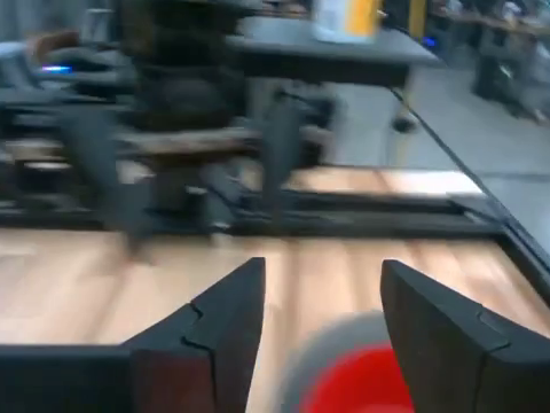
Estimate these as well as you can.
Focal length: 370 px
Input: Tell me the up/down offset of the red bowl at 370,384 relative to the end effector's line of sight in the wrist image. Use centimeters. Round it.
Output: Down 11 centimeters.
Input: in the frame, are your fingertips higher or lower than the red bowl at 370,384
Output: Higher.
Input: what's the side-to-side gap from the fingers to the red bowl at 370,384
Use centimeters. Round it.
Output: Right 3 centimeters.
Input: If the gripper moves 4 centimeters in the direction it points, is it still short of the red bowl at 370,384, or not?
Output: Yes.
